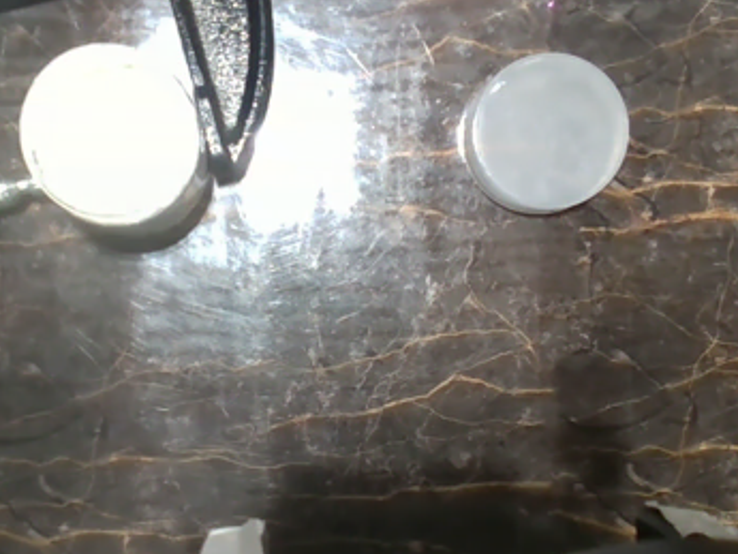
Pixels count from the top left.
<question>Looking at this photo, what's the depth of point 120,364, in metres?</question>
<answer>Roughly 0.415 m from the viewpoint.</answer>
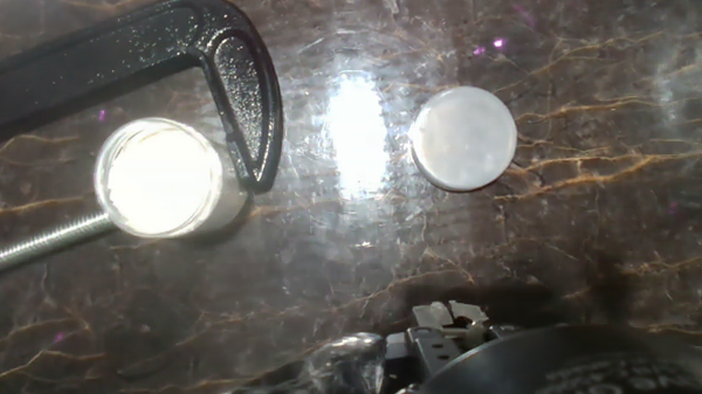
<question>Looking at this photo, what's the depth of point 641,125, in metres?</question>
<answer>Roughly 0.335 m from the viewpoint.</answer>
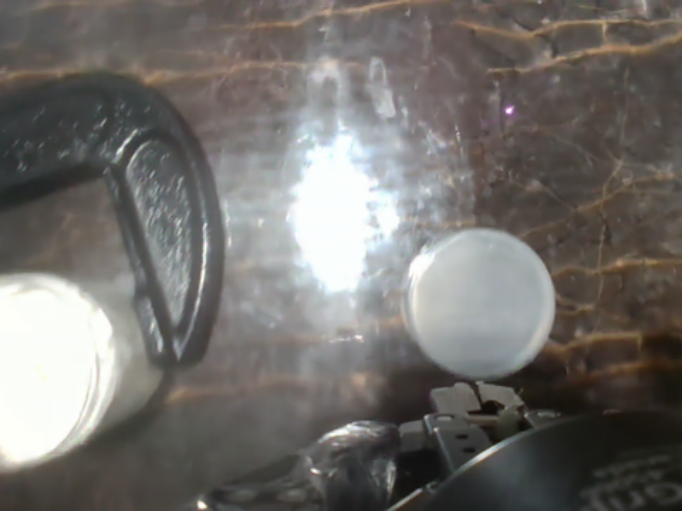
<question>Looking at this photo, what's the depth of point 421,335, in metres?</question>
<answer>Roughly 0.287 m from the viewpoint.</answer>
